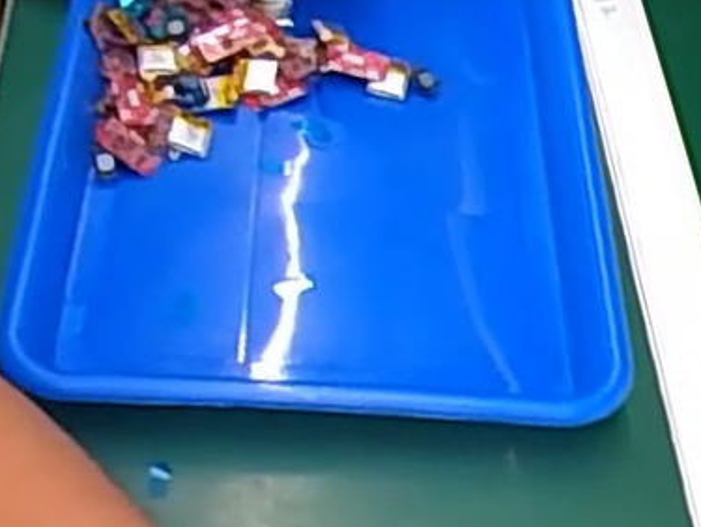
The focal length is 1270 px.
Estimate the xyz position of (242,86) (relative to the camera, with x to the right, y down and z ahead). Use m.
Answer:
(-0.051, -0.084, 0.599)

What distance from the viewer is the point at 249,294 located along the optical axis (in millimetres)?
534

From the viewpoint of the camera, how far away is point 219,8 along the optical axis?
2.052 feet

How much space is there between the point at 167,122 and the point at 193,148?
17 mm

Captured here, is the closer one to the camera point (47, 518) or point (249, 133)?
point (47, 518)

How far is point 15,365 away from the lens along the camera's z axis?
1.557 ft

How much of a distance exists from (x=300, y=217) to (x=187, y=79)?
0.093 m

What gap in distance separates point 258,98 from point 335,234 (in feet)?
0.288

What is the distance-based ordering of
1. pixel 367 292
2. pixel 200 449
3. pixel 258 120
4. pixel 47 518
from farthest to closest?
pixel 258 120, pixel 367 292, pixel 200 449, pixel 47 518

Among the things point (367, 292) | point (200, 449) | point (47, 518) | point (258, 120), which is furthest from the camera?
point (258, 120)

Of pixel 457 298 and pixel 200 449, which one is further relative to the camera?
pixel 457 298

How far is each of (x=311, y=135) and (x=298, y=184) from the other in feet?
0.127

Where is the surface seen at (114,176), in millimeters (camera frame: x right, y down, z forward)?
(-104, -39, 564)

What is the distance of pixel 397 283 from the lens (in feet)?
1.786

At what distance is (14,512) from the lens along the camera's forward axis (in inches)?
15.69

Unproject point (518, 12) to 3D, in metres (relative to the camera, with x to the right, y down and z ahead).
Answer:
(0.091, -0.135, 0.678)

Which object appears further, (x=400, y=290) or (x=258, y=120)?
(x=258, y=120)

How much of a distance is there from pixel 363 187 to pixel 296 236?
0.045m

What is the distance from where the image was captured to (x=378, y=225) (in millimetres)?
560

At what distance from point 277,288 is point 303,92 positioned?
0.117 m

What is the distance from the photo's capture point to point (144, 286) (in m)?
0.532

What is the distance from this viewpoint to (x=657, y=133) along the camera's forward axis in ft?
2.221

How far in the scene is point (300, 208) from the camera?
1.848ft
